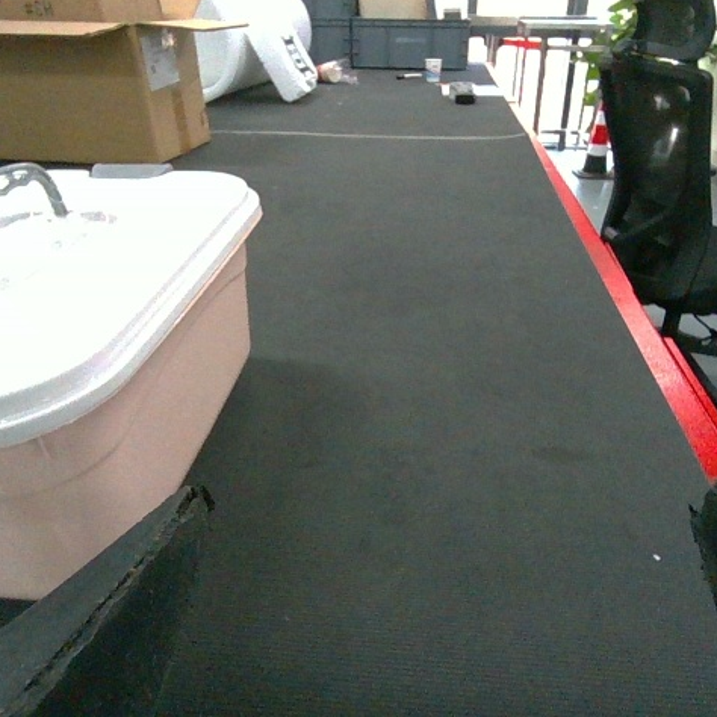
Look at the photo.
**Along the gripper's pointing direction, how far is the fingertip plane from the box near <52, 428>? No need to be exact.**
about 12 centimeters

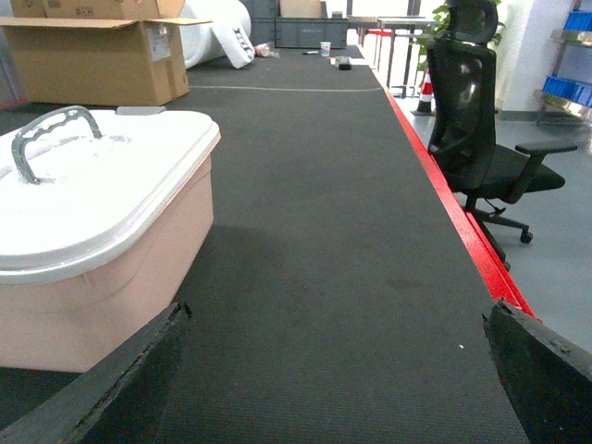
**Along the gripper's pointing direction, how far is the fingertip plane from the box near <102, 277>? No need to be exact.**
about 13 centimeters

